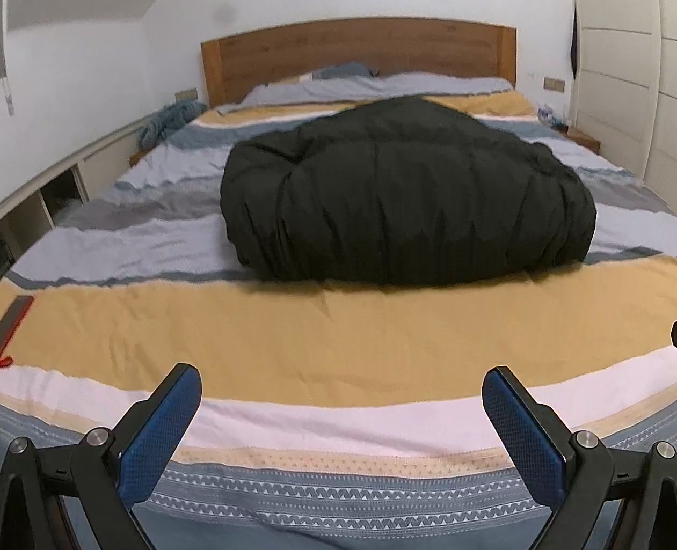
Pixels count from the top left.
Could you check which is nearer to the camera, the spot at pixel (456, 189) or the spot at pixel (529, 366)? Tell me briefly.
the spot at pixel (529, 366)

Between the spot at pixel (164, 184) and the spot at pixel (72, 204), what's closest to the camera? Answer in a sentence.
The spot at pixel (164, 184) is the nearer one.

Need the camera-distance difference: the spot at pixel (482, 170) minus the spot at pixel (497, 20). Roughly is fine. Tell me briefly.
Close to -1009 mm.

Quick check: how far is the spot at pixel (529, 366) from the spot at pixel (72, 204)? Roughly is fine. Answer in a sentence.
That's roughly 2176 mm.

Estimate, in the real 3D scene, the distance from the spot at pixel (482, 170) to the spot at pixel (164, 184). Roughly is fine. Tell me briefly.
Approximately 798 mm.

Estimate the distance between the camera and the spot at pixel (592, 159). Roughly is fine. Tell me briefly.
About 826 mm.

